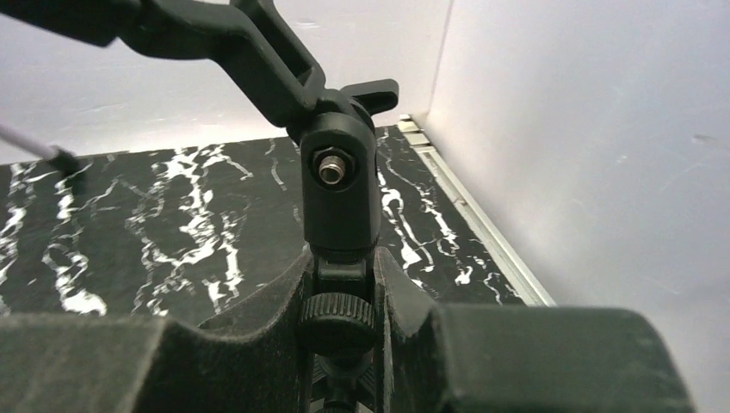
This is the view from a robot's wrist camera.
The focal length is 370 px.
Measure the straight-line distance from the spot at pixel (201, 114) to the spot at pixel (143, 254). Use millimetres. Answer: That's roughly 173 mm.
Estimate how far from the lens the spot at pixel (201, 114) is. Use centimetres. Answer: 39.5 cm.
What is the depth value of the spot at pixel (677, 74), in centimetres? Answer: That's 22.3 cm.
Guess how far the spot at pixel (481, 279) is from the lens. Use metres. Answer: The depth is 0.313 m.
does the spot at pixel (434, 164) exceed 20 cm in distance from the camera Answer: yep
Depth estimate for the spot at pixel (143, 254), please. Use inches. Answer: The camera is 11.4 in from the spot at pixel (143, 254).
